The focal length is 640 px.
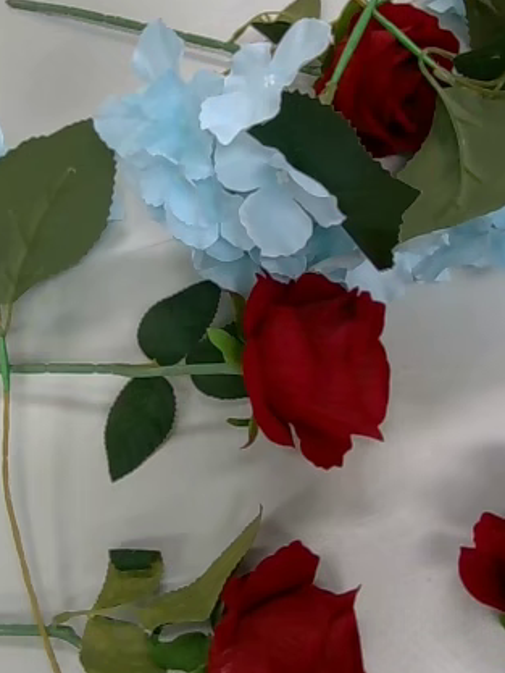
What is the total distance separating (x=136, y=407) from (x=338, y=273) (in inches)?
4.95

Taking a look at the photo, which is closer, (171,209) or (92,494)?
(171,209)

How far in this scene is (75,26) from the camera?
1.474 feet

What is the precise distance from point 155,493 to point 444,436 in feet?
0.485

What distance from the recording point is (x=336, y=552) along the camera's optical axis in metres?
0.307

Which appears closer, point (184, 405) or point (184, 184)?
point (184, 184)

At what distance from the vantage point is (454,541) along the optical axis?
0.300 meters

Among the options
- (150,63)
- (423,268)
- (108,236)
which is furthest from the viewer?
(108,236)

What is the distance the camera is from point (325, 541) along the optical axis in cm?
30.9

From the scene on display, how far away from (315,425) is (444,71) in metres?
0.183

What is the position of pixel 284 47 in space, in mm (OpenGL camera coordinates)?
(13, 114, -243)

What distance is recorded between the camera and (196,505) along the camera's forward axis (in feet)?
1.063

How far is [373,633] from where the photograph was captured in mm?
293

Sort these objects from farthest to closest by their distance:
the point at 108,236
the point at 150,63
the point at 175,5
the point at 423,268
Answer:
the point at 175,5 > the point at 108,236 > the point at 423,268 > the point at 150,63

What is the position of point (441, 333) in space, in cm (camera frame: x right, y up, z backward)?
(9.8, 0.2, -33.3)

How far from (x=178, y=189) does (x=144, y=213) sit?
11.9 cm

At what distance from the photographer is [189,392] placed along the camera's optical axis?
0.344 m

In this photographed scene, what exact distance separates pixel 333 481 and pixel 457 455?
0.061 meters

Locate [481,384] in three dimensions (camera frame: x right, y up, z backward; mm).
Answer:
(115, -24, -321)

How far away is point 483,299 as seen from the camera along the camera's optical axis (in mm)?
335

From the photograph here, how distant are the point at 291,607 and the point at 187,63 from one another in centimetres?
34.0

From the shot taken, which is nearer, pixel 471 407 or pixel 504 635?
pixel 504 635

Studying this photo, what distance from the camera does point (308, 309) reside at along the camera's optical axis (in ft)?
0.949
